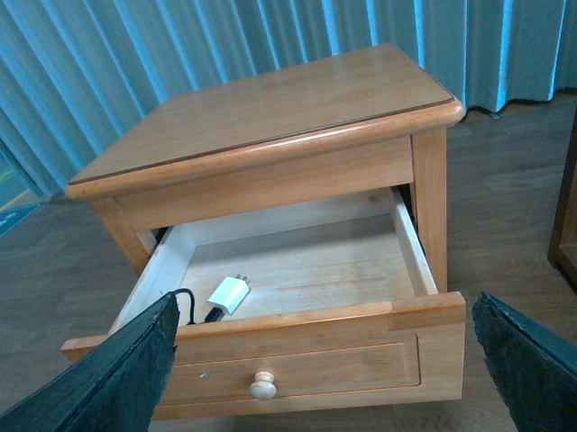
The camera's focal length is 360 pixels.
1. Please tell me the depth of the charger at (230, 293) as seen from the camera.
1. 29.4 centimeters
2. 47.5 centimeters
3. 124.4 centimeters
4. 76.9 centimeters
2.
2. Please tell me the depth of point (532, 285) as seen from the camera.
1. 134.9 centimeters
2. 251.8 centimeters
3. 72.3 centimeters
3.
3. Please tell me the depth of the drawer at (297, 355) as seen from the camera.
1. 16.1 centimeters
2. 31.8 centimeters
2.
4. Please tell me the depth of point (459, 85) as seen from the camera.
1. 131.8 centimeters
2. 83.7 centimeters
1.
